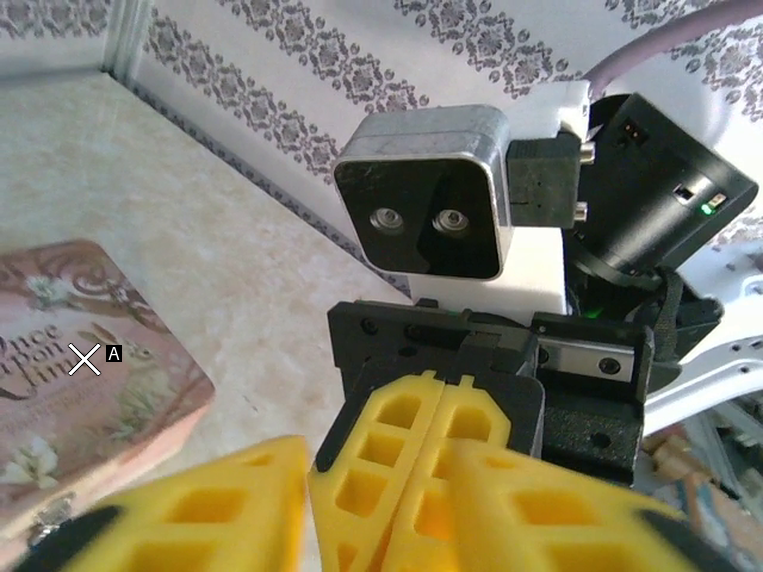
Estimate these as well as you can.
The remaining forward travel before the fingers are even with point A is 19 centimeters.
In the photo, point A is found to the left of the gripper.
